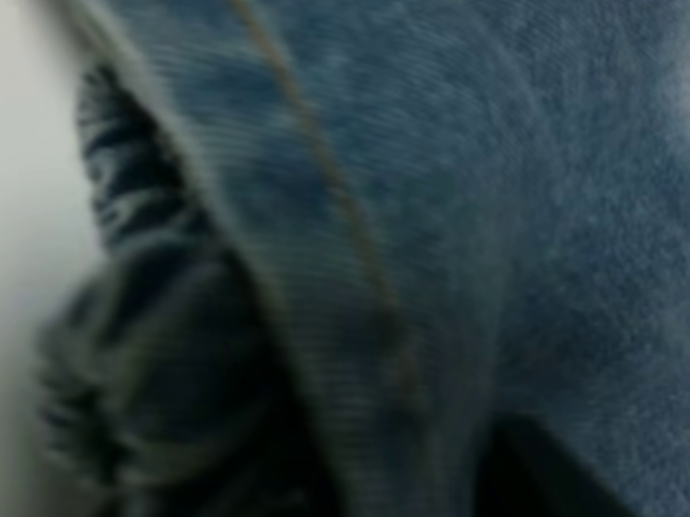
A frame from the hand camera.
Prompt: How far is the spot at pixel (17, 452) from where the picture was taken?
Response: 10.2 centimetres.

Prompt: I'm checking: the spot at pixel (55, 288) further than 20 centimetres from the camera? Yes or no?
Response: No.

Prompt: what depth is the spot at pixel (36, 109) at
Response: 10.6 centimetres.

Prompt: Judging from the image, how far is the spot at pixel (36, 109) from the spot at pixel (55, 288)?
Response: 2.1 centimetres.

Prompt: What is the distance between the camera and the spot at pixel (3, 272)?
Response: 10.3 centimetres.

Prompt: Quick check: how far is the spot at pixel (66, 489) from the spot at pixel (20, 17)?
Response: 5.6 centimetres.

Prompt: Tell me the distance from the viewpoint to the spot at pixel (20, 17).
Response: 10.6 centimetres.

